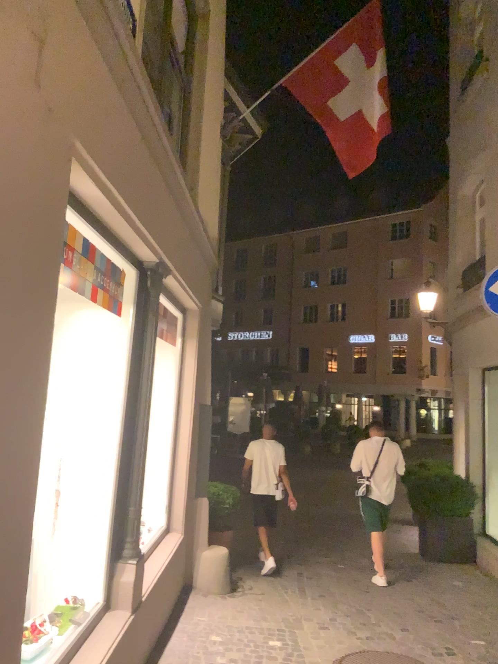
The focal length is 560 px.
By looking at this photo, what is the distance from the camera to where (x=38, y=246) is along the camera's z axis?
1.77 m

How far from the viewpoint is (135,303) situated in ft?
12.4

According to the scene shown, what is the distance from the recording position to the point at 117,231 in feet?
9.79

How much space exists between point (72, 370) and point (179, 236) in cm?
129

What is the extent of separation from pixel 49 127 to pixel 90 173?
48 centimetres

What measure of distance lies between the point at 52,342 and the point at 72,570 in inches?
57.1

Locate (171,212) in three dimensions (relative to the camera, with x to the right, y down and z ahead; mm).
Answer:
(-526, -768, 3801)

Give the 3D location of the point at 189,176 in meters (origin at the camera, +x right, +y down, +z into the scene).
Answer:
(-0.46, -1.17, 4.38)

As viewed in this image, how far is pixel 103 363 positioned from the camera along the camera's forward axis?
11.9 feet

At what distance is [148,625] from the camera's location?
3.93 metres

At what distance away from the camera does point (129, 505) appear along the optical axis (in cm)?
366

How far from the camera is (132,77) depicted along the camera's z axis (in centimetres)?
257

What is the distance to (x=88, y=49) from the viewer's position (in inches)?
81.9

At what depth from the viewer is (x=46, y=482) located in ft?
11.6

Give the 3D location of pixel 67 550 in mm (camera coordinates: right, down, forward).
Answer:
(-1140, 1421, 3504)

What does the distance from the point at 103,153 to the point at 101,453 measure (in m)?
1.97
